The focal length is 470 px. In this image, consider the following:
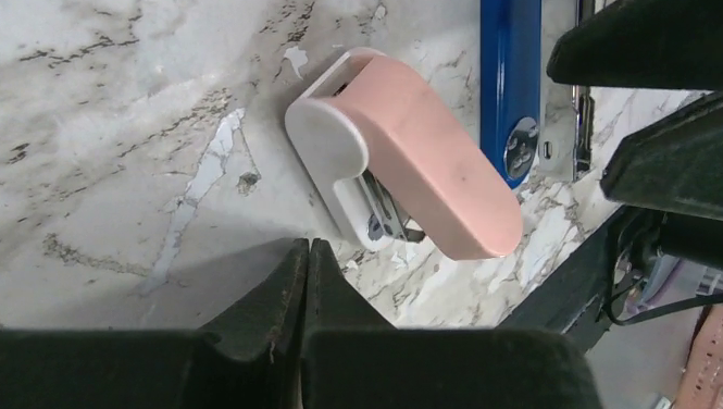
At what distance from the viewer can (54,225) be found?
3.91 inches

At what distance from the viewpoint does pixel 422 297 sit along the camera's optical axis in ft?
0.694

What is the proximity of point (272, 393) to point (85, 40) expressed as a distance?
0.084 m

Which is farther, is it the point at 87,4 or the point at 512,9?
the point at 512,9

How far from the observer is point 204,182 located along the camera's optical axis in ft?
0.400

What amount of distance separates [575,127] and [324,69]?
0.356 ft

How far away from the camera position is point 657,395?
70.6cm

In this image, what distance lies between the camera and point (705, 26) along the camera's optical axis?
0.419ft

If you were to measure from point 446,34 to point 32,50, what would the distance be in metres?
0.131

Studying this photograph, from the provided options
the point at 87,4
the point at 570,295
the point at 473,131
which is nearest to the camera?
the point at 87,4

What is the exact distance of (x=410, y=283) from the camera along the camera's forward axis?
0.202 meters

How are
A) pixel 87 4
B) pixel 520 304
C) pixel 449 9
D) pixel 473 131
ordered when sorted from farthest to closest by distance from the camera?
pixel 520 304, pixel 473 131, pixel 449 9, pixel 87 4

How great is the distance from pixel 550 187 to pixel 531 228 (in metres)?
0.026

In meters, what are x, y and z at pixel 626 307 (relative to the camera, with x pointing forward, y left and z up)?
(0.424, -0.231, -0.089)

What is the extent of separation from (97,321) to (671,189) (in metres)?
0.134

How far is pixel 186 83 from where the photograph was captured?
111 mm

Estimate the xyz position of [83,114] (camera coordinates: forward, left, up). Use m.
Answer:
(0.097, 0.060, 0.019)

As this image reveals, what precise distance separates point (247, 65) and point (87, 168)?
0.152 ft

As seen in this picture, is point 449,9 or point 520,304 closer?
point 449,9

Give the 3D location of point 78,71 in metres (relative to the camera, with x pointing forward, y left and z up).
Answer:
(0.094, 0.059, 0.028)

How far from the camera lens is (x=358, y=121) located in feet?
0.370

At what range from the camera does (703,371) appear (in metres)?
0.790

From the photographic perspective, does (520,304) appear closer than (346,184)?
No
